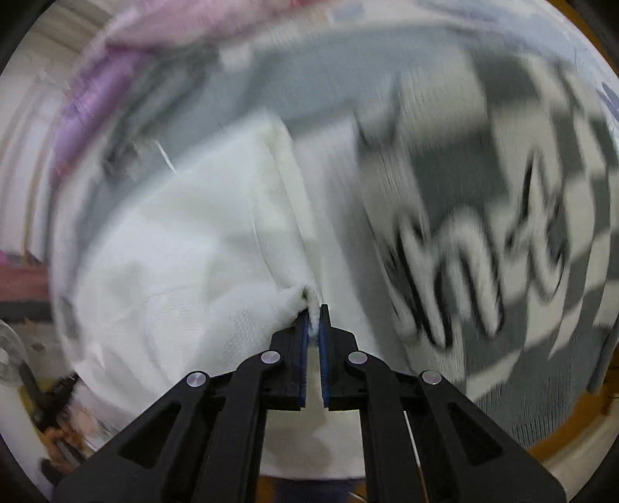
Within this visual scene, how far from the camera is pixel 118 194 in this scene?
11.01 inches

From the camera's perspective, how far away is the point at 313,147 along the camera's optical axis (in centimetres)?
19.7

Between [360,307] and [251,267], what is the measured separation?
0.089m

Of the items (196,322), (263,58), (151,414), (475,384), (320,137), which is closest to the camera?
(151,414)

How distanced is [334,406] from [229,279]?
124 millimetres

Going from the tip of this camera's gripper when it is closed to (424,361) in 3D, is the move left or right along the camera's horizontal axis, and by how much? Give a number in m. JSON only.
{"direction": "right", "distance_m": 0.077}

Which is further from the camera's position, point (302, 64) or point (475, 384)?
point (302, 64)

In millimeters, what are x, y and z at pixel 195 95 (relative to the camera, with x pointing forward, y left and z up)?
(246, 153, 215)

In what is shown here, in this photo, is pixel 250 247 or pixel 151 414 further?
pixel 250 247

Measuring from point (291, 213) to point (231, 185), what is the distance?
0.177ft

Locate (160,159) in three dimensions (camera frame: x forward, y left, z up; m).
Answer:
(0.255, 0.195, 0.124)

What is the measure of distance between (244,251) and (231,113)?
176mm

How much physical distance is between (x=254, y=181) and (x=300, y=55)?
185 millimetres

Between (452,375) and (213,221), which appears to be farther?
(213,221)

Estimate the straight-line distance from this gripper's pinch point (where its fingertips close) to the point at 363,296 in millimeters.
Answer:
67

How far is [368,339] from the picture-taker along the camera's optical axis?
0.177m

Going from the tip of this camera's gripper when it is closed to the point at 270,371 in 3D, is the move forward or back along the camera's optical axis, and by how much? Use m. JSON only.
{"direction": "back", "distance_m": 0.056}

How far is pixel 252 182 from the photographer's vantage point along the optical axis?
6.68 inches

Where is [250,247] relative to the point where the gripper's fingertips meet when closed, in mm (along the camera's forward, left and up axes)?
(42, 43, 41)

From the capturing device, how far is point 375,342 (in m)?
0.175

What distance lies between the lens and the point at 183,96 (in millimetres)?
251

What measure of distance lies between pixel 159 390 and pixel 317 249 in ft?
0.699

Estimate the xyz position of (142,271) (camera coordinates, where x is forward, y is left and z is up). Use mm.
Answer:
(176, 148, -16)

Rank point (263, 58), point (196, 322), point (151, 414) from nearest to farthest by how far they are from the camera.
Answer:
point (151, 414), point (196, 322), point (263, 58)

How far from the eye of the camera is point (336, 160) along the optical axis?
19.3 centimetres

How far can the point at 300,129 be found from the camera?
7.93 inches

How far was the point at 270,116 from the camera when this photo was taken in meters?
0.214
